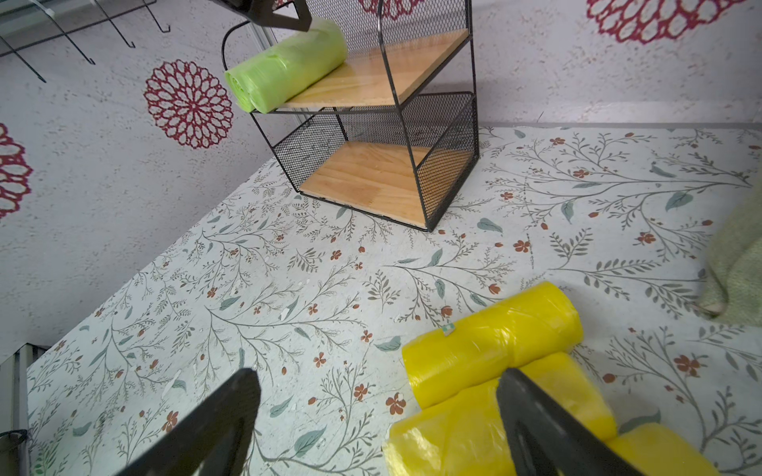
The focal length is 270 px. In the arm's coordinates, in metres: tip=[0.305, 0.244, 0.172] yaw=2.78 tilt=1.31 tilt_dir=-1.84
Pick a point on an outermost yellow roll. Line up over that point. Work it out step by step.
Outermost yellow roll: at (530, 326)
Where the gripper would land: (436, 453)
Gap right in the picture ≈ 0.081 m
Gap up in the picture ≈ 0.069 m
Picture right, in the arm's axes = (cos(yaw), sin(yaw)) = (cos(2.78), sin(2.78)) = (-0.935, 0.354)
Picture up, in the arm's axes = (-sin(yaw), cos(yaw)) = (-0.354, -0.935)
Move = gap right · picture right + gap up · picture up = 0.081 · (-0.935, 0.354) + 0.069 · (-0.354, -0.935) = (-0.100, -0.036) m
Goal = tip + move = (0.305, 0.244) + (-0.100, -0.036) = (0.205, 0.208) m
Distance to move = √((-0.100)² + (-0.036)²) = 0.106 m
Lined up to begin with (within 0.02 m)? 0.106 ≥ 0.02, so no
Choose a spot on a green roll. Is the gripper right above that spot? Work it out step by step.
Green roll: at (281, 71)
Where the gripper would land: (436, 453)
Gap right in the picture ≈ -0.112 m
Gap up in the picture ≈ 0.335 m
Picture right, in the arm's axes = (cos(yaw), sin(yaw)) = (cos(2.78), sin(2.78)) = (-0.935, 0.354)
Picture up, in the arm's axes = (-sin(yaw), cos(yaw)) = (-0.354, -0.935)
Move = gap right · picture right + gap up · picture up = -0.112 · (-0.935, 0.354) + 0.335 · (-0.354, -0.935) = (-0.014, -0.353) m
Goal = tip + move = (0.305, 0.244) + (-0.014, -0.353) = (0.291, -0.109) m
Distance to move = √((-0.014)² + (-0.353)²) = 0.353 m
Lined up (within 0.02 m)? 0.353 ≥ 0.02, so no
